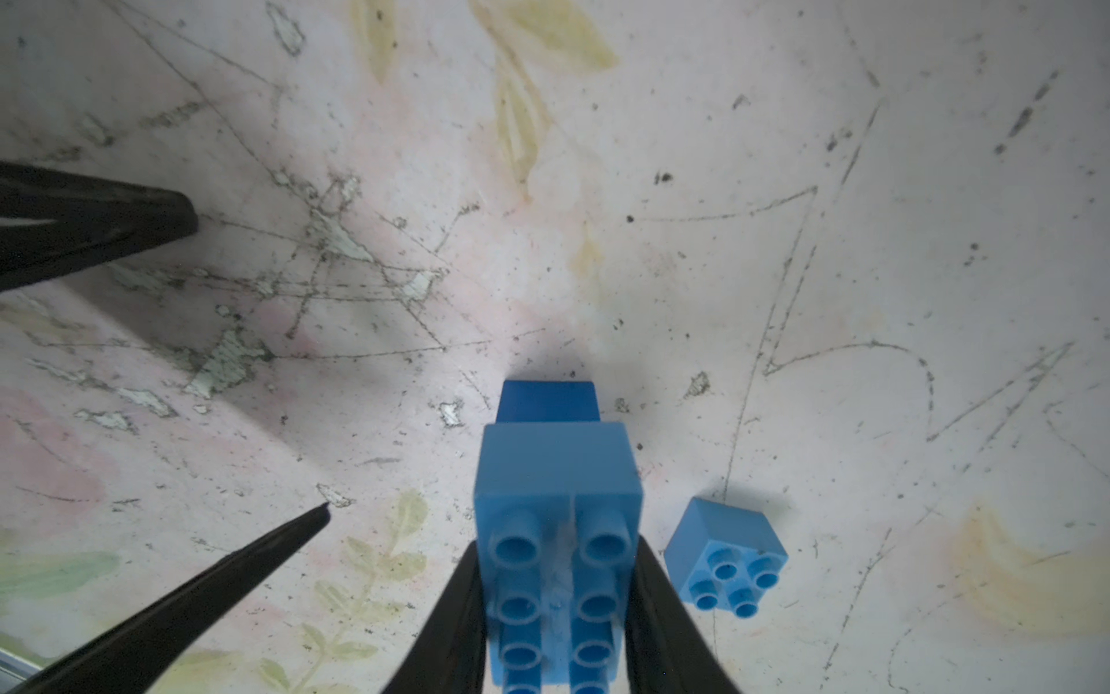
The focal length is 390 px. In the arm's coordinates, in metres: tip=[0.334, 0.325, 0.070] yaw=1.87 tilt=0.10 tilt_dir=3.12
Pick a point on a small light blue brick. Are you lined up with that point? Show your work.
Small light blue brick: pixel (726, 557)
Where the gripper would land: (552, 562)
Offset right in the picture ≈ 0.063 m
Offset up in the picture ≈ -0.036 m
Picture right, in the arm's axes = (cos(yaw), sin(yaw)) = (cos(1.87), sin(1.87)) = (-0.295, 0.956)
Picture up, in the arm's axes = (-sin(yaw), cos(yaw)) = (-0.956, -0.295)
Move = offset right · picture right + offset up · picture up = 0.063 · (-0.295, 0.956) + (-0.036) · (-0.956, -0.295) = (0.016, 0.071) m
Goal = tip + move = (0.334, 0.325) + (0.016, 0.071) = (0.350, 0.396) m
Distance to move = √(0.016² + 0.071²) = 0.073 m
Lined up (within 0.02 m)? 0.073 ≥ 0.02, so no
